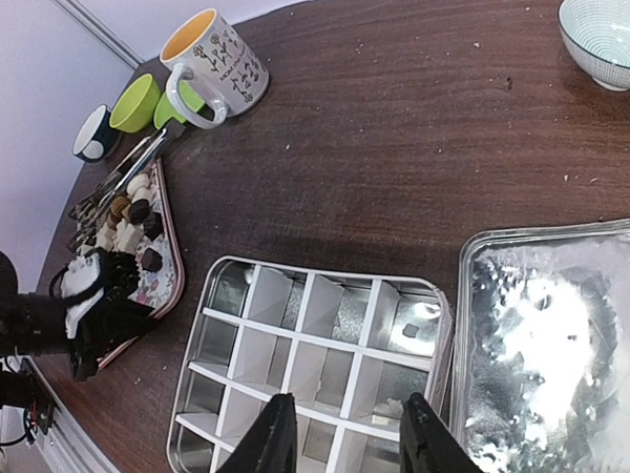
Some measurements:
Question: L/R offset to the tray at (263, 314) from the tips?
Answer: Roughly 60 mm left.

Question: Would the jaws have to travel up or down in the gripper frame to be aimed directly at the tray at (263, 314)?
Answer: Go down.

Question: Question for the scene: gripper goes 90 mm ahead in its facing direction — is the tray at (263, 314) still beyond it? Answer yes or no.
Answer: Yes

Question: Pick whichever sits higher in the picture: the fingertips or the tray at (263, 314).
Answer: In the picture, the tray at (263, 314) appears higher than the fingertips.

